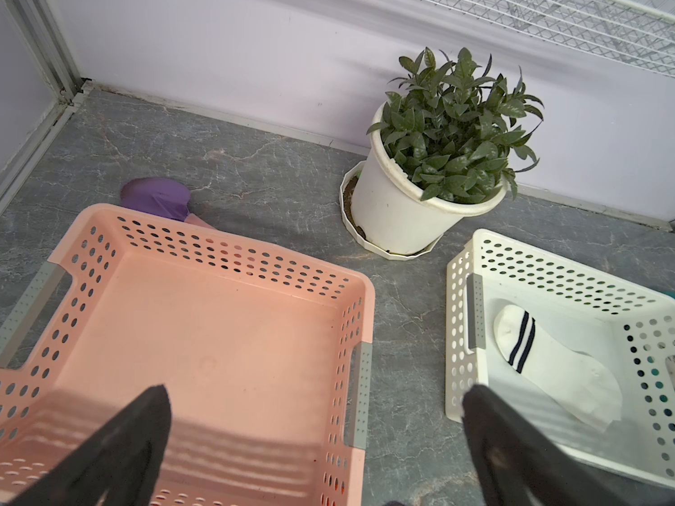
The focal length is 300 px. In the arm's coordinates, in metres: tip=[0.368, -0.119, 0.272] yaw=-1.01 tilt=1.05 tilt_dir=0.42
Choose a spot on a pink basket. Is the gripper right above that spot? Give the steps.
Pink basket: pixel (205, 311)
Spot straight below the gripper: (254, 426)
Offset right in the image ≈ -0.065 m
Offset up in the image ≈ 0.106 m
Image right, in the arm's axes = (cos(yaw), sin(yaw)) = (cos(-1.01), sin(-1.01)) = (0.532, -0.847)
Image up, in the arm's axes = (-sin(yaw), cos(yaw)) = (0.847, 0.532)
Move = offset right × image right + offset up × image up = -0.065 × (0.532, -0.847) + 0.106 × (0.847, 0.532) = (0.055, 0.111) m
New position = tip + move = (0.368, -0.119) + (0.055, 0.111) = (0.423, -0.008) m
Distance to move = √(0.055² + 0.111²) = 0.124 m
Lined up (within 0.02 m)? 0.124 ≥ 0.02, so no
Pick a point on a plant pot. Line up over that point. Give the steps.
Plant pot: pixel (401, 221)
Spot straight below the gripper: (254, 426)
Offset right in the image ≈ 0.151 m
Offset up in the image ≈ 0.195 m
Image right, in the arm's axes = (cos(yaw), sin(yaw)) = (cos(-1.01), sin(-1.01)) = (0.532, -0.847)
Image up, in the arm's axes = (-sin(yaw), cos(yaw)) = (0.847, 0.532)
Move = offset right × image right + offset up × image up = 0.151 × (0.532, -0.847) + 0.195 × (0.847, 0.532) = (0.245, -0.024) m
New position = tip + move = (0.368, -0.119) + (0.245, -0.024) = (0.613, -0.143) m
Distance to move = √(0.245² + (-0.024)²) = 0.246 m
Lined up before moving (within 0.02 m)? 0.246 ≥ 0.02, so no
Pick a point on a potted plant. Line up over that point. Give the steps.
Potted plant: pixel (446, 132)
Spot straight below the gripper: (254, 426)
Offset right in the image ≈ 0.180 m
Offset up in the image ≈ 0.265 m
Image right, in the arm's axes = (cos(yaw), sin(yaw)) = (cos(-1.01), sin(-1.01)) = (0.532, -0.847)
Image up, in the arm's axes = (-sin(yaw), cos(yaw)) = (0.847, 0.532)
Move = offset right × image right + offset up × image up = 0.180 × (0.532, -0.847) + 0.265 × (0.847, 0.532) = (0.320, -0.011) m
New position = tip + move = (0.368, -0.119) + (0.320, -0.011) = (0.688, -0.130) m
Distance to move = √(0.320² + (-0.011)²) = 0.320 m
Lined up before moving (within 0.02 m)? 0.320 ≥ 0.02, so no
